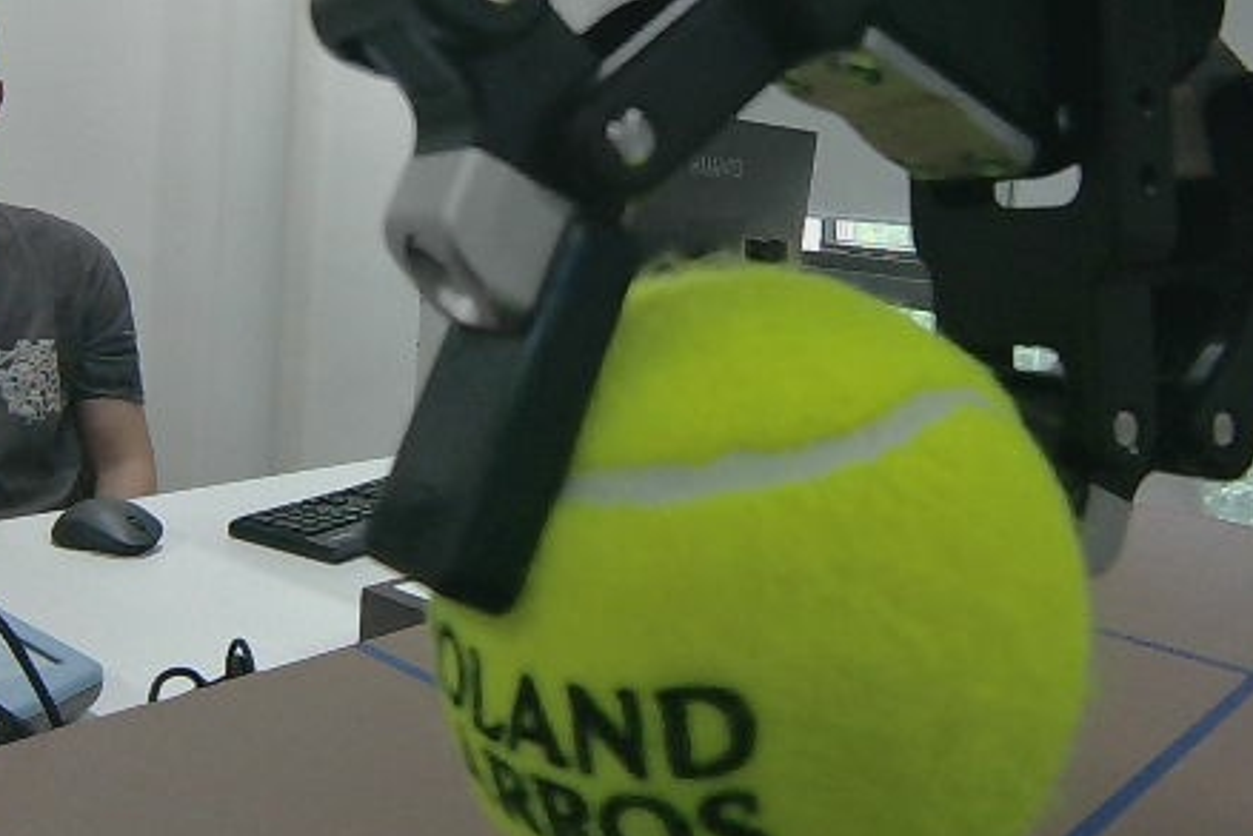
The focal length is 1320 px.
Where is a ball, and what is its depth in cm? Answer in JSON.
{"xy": [783, 666], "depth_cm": 11.2}
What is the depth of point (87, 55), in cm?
259.9
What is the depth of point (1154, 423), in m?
0.176
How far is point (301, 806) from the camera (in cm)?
59.1
